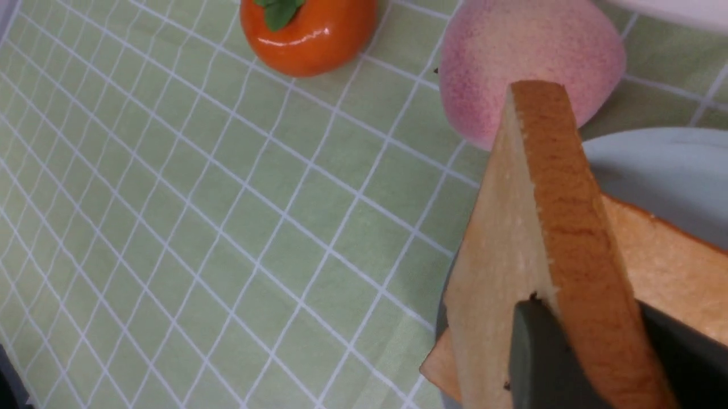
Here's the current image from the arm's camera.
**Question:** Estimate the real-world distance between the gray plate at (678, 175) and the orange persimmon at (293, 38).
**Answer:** Somewhere around 0.221 m.

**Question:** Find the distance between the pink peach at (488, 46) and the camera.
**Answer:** 0.217 m.

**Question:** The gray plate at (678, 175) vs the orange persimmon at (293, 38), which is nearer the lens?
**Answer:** The gray plate, by the look of it.

